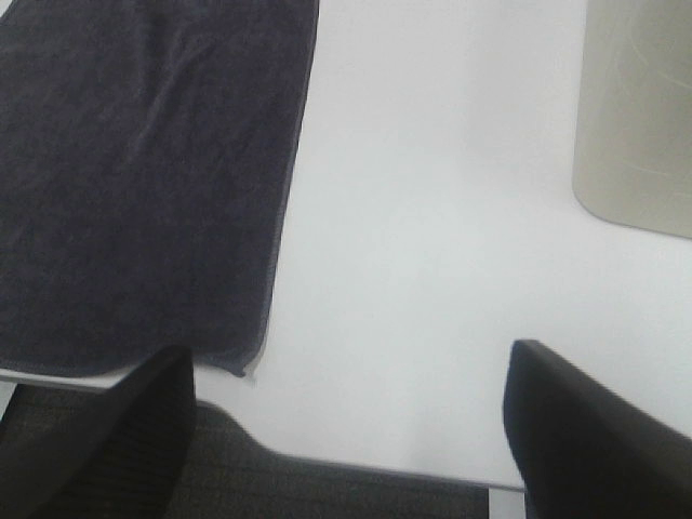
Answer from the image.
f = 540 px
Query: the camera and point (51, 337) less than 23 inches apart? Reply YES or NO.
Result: YES
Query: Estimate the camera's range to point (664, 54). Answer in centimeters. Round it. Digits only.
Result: 26
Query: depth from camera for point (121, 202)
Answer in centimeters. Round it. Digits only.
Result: 41
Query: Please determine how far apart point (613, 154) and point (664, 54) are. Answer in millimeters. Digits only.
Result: 87
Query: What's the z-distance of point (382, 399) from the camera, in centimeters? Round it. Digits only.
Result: 33
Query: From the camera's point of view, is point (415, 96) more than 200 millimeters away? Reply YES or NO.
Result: YES
